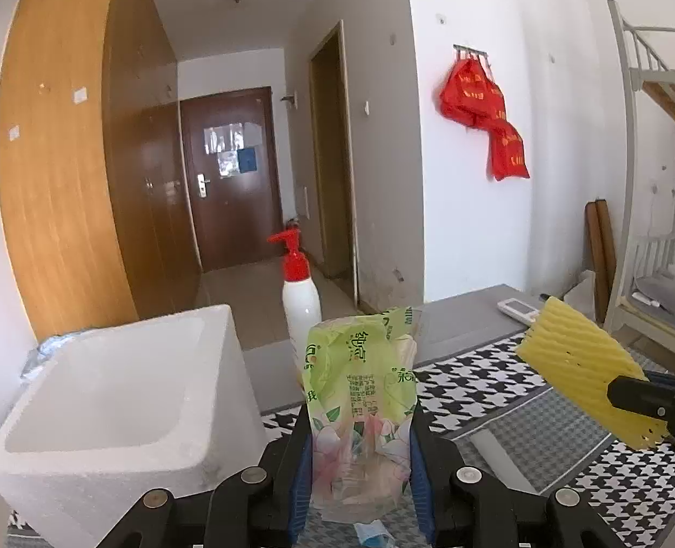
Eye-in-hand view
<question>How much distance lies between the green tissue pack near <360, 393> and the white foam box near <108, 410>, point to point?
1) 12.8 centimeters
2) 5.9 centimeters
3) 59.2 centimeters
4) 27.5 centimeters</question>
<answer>4)</answer>
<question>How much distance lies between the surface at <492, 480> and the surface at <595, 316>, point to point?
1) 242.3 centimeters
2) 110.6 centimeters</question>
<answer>1)</answer>
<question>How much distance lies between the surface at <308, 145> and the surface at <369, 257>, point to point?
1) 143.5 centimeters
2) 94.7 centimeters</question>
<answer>1)</answer>
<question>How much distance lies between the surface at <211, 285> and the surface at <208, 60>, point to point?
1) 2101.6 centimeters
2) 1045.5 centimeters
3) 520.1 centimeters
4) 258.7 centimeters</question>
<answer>4)</answer>
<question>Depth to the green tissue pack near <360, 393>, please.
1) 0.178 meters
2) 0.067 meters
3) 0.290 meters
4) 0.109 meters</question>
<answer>4)</answer>
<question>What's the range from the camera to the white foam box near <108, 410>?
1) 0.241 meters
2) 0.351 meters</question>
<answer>1)</answer>
